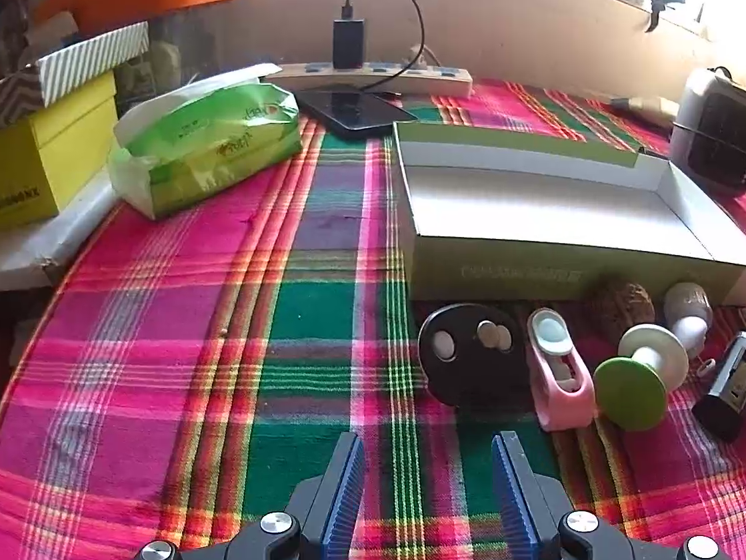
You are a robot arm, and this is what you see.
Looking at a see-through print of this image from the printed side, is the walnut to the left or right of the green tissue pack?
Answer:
right
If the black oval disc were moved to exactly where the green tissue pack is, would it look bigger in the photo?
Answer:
no
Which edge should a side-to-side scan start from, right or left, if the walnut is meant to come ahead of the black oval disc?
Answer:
right
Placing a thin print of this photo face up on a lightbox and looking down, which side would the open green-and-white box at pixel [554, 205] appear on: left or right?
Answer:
right
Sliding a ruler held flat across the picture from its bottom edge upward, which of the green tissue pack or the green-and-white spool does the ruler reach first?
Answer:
the green-and-white spool
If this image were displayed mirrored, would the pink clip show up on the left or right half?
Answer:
left
